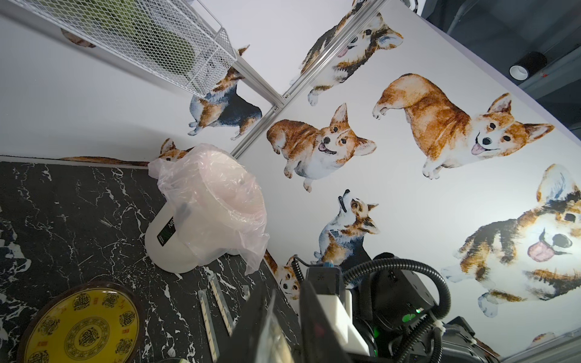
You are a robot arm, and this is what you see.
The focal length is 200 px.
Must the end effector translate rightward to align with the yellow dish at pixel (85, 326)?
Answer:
no
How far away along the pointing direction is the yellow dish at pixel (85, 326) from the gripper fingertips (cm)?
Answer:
12.6 cm.
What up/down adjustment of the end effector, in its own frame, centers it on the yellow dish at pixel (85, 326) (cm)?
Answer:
25.7 cm down.
